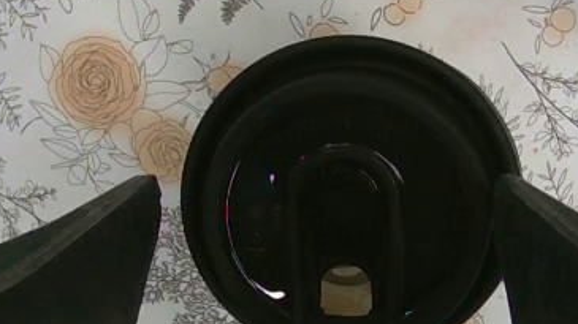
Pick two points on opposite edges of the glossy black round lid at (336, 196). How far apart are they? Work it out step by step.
True size ≈ 7.6 cm
Opposite edges: (186, 170), (489, 223)
Apparent size = √((489 - 186)² + (223 - 170)²) = 308 px
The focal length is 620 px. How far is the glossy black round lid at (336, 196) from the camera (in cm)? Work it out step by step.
Distance = focal length · true size / apparent size = 620 · 7.6 / 308 = 15.3 cm
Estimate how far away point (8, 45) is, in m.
0.264
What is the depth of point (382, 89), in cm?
14.6
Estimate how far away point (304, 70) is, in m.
0.154
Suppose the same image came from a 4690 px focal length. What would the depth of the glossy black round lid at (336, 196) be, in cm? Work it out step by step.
Distance = focal length · true size / apparent size = 4690 · 7.6 / 308 = 115.7 cm
